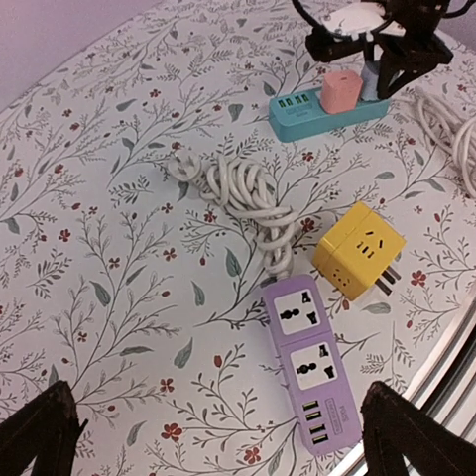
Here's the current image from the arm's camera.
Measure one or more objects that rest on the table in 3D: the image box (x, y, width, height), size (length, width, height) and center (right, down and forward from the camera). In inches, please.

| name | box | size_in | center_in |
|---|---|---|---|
| yellow plug adapter | [312, 202, 94, 98] | [2.8, 2.5, 2.3] | [4.4, 0.9, 11.8] |
| white coiled cable | [168, 153, 130, 126] | [6.4, 2.6, 1.8] | [0.2, -1.4, 13.3] |

